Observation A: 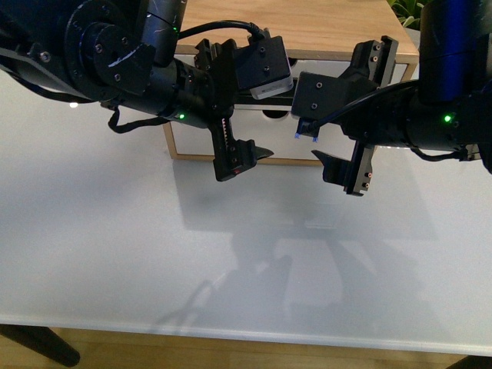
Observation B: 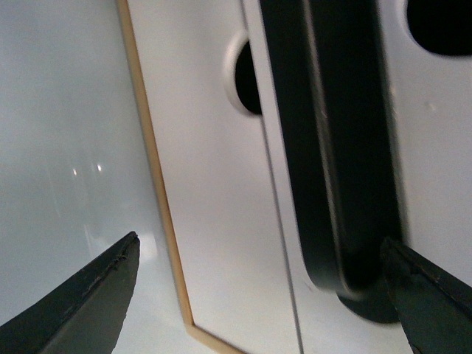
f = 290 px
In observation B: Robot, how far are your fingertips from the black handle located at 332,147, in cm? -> 4.1 centimeters
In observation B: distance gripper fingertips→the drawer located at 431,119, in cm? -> 6.7 centimeters
